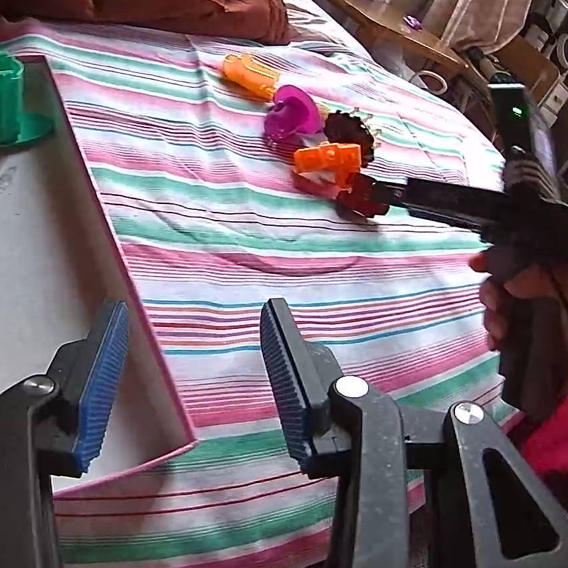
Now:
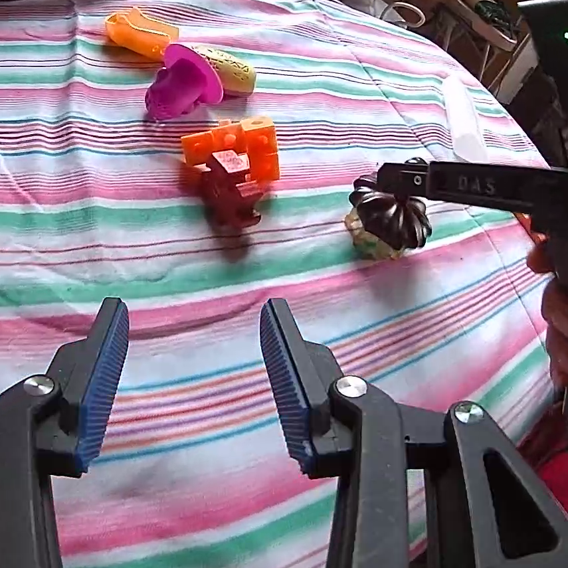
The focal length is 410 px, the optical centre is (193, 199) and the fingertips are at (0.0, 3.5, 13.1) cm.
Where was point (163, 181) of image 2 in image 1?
[283, 181]
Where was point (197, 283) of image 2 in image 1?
[317, 247]
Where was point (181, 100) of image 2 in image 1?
[289, 127]
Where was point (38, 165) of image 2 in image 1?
[196, 154]
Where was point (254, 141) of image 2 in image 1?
[347, 156]
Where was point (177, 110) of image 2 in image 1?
[285, 134]
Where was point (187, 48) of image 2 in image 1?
[297, 89]
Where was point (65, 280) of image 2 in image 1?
[233, 232]
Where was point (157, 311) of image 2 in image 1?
[296, 259]
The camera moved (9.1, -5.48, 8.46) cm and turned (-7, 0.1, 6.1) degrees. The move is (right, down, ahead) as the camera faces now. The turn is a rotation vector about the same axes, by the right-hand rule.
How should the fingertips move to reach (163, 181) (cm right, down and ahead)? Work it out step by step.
Match in image 1: (283, 181)
Lens distortion: small
Corrected for the turn = (283, 181) rotated by (7, -0.1, -6.1) degrees = (278, 121)
Disparity in x = 278 - 163 = 115 px
Pixels from centre = 278 - 193 = 85 px
Depth = (focal length * move right - pixels from centre * move ahead) / disparity = (410 * 9.1 - 85 * 8.46) / 115 = (3731 - 719.1) / 115 = 3011.9 / 115 = 26.2 cm
Right of the camera = (x - centre x) * depth / focal length = (163 - 193) * 26.2 / 410 = -1.9 cm
Down from the camera = (y - centre y) * depth / focal length = (181 - 199) * 26.2 / 410 = -1.2 cm
Offset = (right, down, depth) - fingertips = (-1.9, -1.2, 26.2) - (0.0, 3.5, 13.1) = (-1.9, -4.7, 13.1) cm
Between the fingers? no
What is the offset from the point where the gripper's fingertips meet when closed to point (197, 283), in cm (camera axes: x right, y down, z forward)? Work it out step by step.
Match in image 1: (317, 247)
Lens distortion: small
Corrected for the turn = (317, 247) rotated by (7, -0.1, -6.1) degrees = (317, 183)
Disparity in x = 317 - 197 = 120 px
Pixels from centre = 317 - 193 = 124 px
Depth = (focal length * move right - pixels from centre * move ahead) / disparity = (410 * 9.1 - 124 * 8.46) / 120 = (3731 - 1049.04) / 120 = 2681.96 / 120 = 22.3 cm
Right of the camera = (x - centre x) * depth / focal length = (197 - 193) * 22.3 / 410 = 0.2 cm
Down from the camera = (y - centre y) * depth / focal length = (283 - 199) * 22.3 / 410 = 4.6 cm
Offset = (right, down, depth) - fingertips = (0.2, 4.6, 22.3) - (0.0, 3.5, 13.1) = (0.2, 1.1, 9.2) cm
Between the fingers? no
